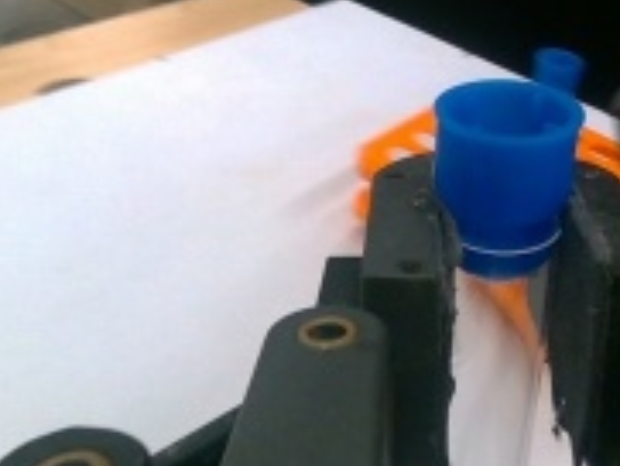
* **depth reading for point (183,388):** 29.4 centimetres.
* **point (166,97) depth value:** 46.4 centimetres.
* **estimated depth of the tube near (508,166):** 8.9 centimetres.
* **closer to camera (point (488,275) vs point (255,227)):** Point (488,275).
